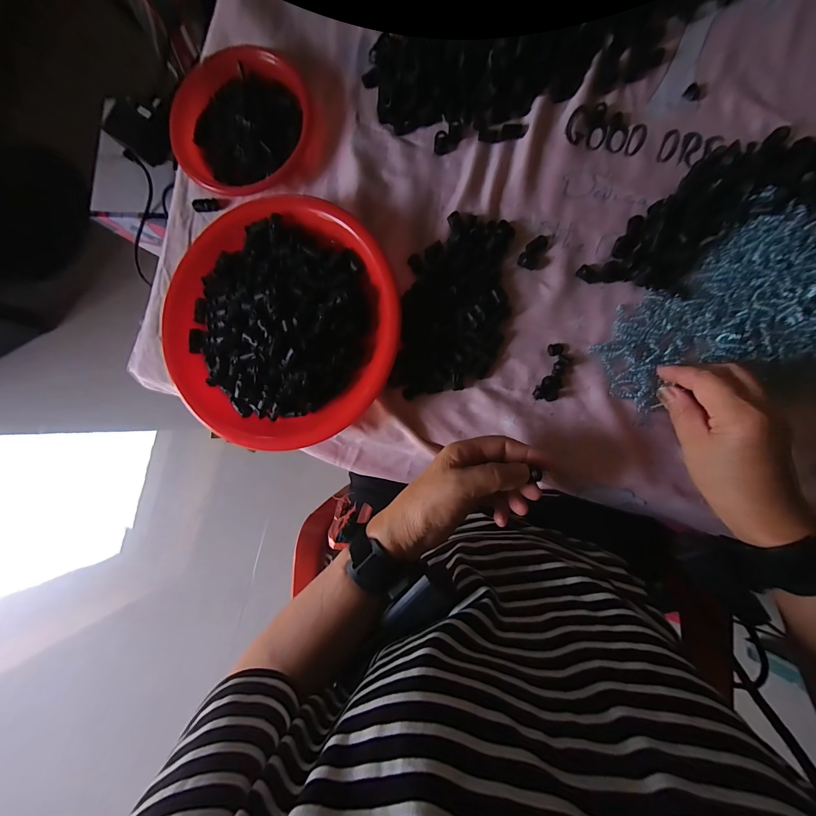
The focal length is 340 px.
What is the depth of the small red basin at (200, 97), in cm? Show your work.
Opposite edges: (241, 45), (241, 197)
Actual size ~ 17.2 cm
Size in pixels = 197 - 45 = 152 px
Distance = focal length * actual size / size in pixels = 340 * 17.2 / 152 = 38.5 cm
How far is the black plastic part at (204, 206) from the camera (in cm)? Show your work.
Opposite edges: (192, 206), (220, 204)
Actual size ~ 3.4 cm
Size in pixels = sqrt((220 - 192)**2 + (206 - 204)**2) = 28 px
Distance = focal length * actual size / size in pixels = 340 * 3.4 / 28 = 41.3 cm
